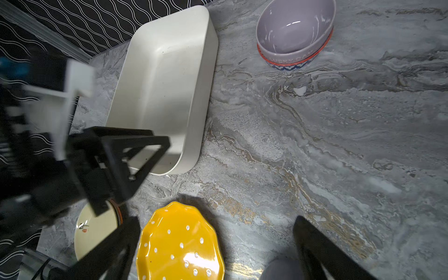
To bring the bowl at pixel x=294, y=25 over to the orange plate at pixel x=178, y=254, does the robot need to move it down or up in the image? down
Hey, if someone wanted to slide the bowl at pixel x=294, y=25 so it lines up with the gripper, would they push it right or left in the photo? left
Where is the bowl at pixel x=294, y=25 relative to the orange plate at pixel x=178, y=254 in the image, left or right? right
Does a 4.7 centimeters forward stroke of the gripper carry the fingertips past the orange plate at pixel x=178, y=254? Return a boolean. false
